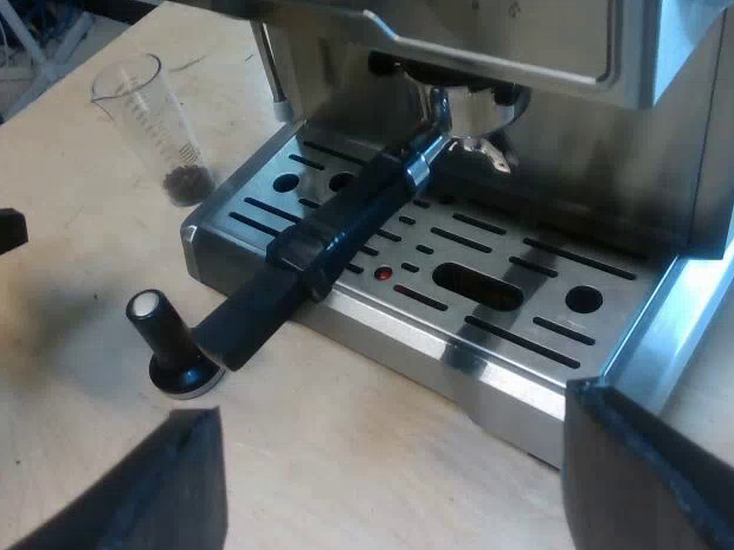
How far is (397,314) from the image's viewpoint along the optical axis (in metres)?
0.41

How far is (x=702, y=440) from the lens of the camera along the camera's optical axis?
0.39 m

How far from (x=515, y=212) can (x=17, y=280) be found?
0.40 meters

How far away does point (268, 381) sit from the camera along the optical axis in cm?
46.9

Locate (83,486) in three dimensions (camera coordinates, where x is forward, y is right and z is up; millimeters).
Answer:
(447, -173, -130)

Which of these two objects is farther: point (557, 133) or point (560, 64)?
point (557, 133)

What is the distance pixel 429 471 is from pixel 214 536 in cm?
30.9

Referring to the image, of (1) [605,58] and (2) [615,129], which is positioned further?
(2) [615,129]

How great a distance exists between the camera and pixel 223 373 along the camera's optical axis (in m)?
0.48

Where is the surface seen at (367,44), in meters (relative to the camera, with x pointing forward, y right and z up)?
(0.270, 0.000, 0.085)

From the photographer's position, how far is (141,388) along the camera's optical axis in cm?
48.8

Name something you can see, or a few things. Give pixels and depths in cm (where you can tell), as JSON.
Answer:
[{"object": "glass", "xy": [149, 118]}, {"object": "espresso machine", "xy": [499, 59], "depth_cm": 23.6}, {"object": "black knob", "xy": [167, 336], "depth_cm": 44.7}]

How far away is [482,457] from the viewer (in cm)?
40.5

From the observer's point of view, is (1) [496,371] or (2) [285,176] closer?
(1) [496,371]

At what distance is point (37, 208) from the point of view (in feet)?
2.12

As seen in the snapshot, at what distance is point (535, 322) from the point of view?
1.272ft

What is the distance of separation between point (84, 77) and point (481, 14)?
658 mm
